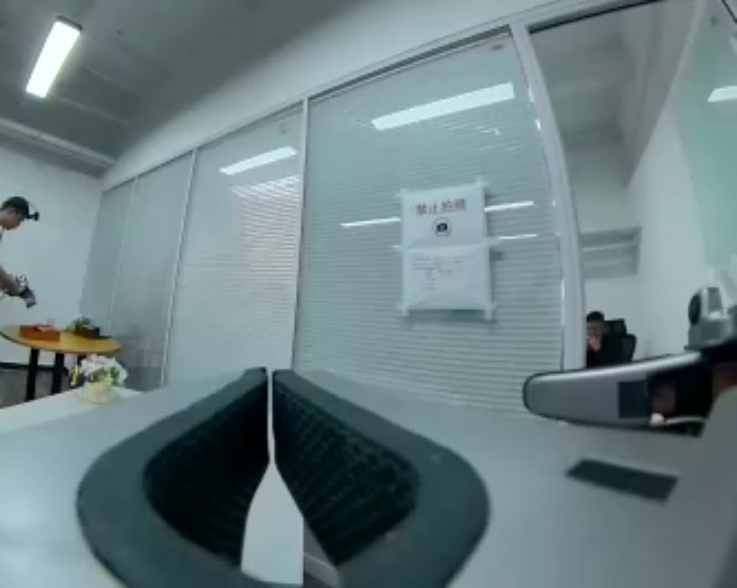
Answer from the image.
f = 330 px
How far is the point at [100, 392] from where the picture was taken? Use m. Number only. 1.09
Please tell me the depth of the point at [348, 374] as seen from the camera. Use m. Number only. 1.49
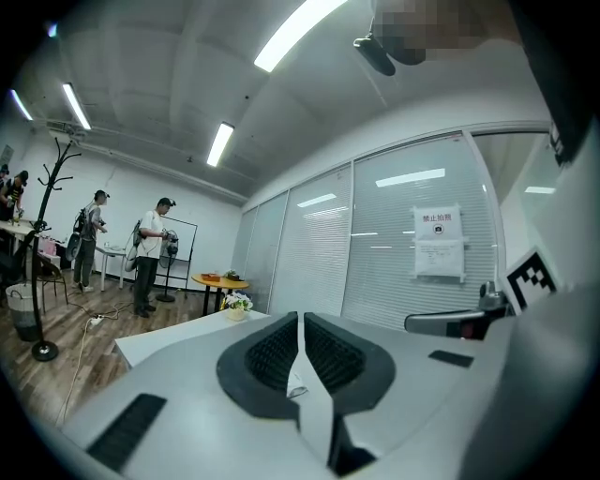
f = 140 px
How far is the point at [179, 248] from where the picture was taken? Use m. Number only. 2.87
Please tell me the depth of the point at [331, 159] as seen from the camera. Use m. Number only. 1.63
